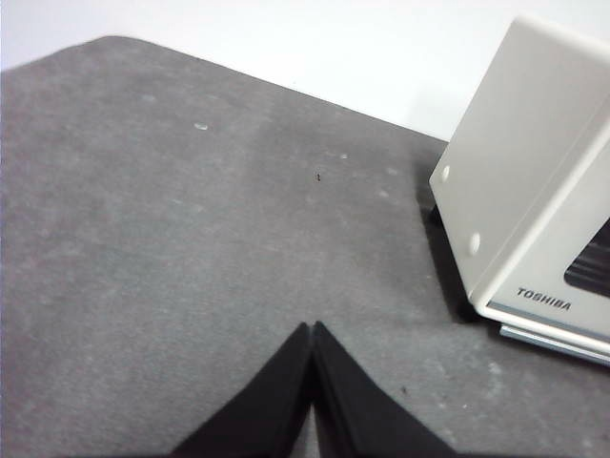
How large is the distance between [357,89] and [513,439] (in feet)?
1.849

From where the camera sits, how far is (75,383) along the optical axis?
0.702 ft

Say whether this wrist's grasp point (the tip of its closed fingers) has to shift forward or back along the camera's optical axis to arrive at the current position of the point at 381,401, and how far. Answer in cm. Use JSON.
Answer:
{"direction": "back", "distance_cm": 4.5}

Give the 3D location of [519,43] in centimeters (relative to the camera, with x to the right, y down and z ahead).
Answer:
(17.5, -15.7, 36.7)

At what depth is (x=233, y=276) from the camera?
0.309 meters

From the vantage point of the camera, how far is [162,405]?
218 mm

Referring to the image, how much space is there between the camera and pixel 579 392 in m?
0.323

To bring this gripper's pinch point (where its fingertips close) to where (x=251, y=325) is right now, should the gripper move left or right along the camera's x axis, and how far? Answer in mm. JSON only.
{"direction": "left", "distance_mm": 40}

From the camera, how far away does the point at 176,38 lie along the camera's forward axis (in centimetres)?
67.5

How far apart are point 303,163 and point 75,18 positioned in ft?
1.509

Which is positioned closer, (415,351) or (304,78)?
(415,351)

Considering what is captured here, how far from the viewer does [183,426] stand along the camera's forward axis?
213 mm

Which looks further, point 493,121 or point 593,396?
point 493,121

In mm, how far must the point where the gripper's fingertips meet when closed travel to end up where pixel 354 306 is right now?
204

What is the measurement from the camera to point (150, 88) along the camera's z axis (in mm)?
537

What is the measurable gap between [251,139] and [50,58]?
26.1cm

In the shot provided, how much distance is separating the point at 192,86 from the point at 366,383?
576 millimetres

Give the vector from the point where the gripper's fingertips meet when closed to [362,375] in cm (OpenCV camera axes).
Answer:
(0.9, -0.1, -3.7)

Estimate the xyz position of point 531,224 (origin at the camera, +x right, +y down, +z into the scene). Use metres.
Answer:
(0.139, -0.003, 0.276)

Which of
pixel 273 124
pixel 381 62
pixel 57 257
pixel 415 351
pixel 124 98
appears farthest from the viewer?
pixel 381 62

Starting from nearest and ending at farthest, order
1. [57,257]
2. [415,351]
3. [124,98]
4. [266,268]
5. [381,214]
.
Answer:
[57,257] < [415,351] < [266,268] < [381,214] < [124,98]

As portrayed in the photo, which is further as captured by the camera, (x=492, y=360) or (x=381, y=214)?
(x=381, y=214)

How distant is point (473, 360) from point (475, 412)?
4.6 centimetres

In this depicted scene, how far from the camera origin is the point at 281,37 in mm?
666

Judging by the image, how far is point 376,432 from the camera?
6.9cm

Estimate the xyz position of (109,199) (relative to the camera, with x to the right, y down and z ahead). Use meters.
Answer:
(-0.157, -0.023, 0.336)

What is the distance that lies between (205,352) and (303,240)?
0.146 metres
